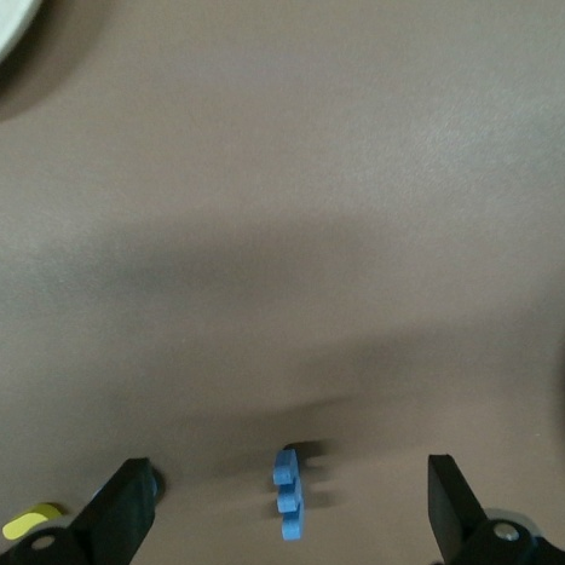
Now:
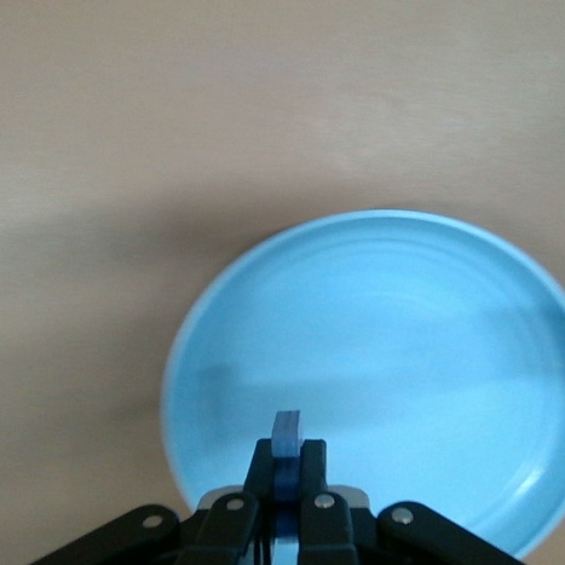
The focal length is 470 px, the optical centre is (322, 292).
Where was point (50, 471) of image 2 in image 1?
[419, 466]
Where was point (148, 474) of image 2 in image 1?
[528, 465]
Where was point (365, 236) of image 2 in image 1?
out of view
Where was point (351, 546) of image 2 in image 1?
on the gripper
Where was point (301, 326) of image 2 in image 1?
out of view
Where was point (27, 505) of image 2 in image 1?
[386, 507]
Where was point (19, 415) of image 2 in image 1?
[396, 404]
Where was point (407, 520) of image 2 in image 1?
on the gripper
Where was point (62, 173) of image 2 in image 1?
[486, 133]
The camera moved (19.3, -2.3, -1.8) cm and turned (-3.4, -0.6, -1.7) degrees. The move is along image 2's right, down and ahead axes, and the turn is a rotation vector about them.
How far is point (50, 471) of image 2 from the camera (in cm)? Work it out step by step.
Same point in image 1: (419, 466)
Lens distortion: small
Without the rotation = (419, 466) rotated by (3.4, 0.6, 1.7) degrees = (417, 438)
Parallax in x = 417 − 50 = 367 px
Pixels from centre = 417 − 322 = 95 px
Depth = (focal length × move right − pixels from centre × move ahead) / parallax = (470 × 19.3 − 95 × (-1.8)) / 367 = (9071 − (-171)) / 367 = 9242 / 367 = 25.2 cm
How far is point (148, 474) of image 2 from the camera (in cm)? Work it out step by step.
Same point in image 1: (528, 465)
Lens distortion: small
Without the rotation = (528, 465) rotated by (3.4, 0.6, 1.7) degrees = (525, 441)
Parallax in x = 525 − 148 = 377 px
Pixels from centre = 525 − 322 = 203 px
Depth = (focal length × move right − pixels from centre × move ahead) / parallax = (470 × 19.3 − 203 × (-1.8)) / 377 = (9071 − (-365.4)) / 377 = 9436.4 / 377 = 25.0 cm
